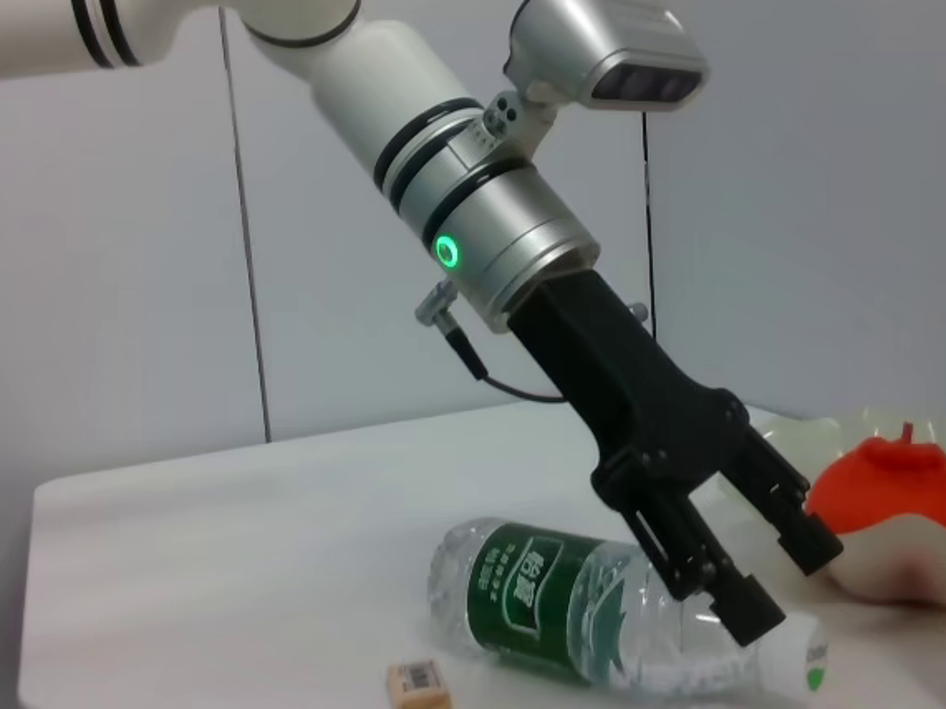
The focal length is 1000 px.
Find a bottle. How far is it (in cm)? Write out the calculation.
Position in the image: (579, 605)
Edges: (432, 569), (826, 668)
Span in the image = √((826 − 432)² + (668 − 569)²) = 406 px
Actual span ≈ 17.7 cm
Distance from the camera = focal length × actual span ÷ span in the image = 1000 × 17.7 ÷ 406 = 43.6 cm
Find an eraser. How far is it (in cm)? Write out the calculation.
Position in the image: (416, 683)
Edges: (388, 684), (444, 684)
Span in the image = 444 − 388 = 56 px
Actual span ≈ 2.5 cm
Distance from the camera = focal length × actual span ÷ span in the image = 1000 × 2.5 ÷ 56 = 44.6 cm
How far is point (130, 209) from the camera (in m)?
0.84
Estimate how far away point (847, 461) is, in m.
0.54
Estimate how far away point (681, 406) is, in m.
0.37
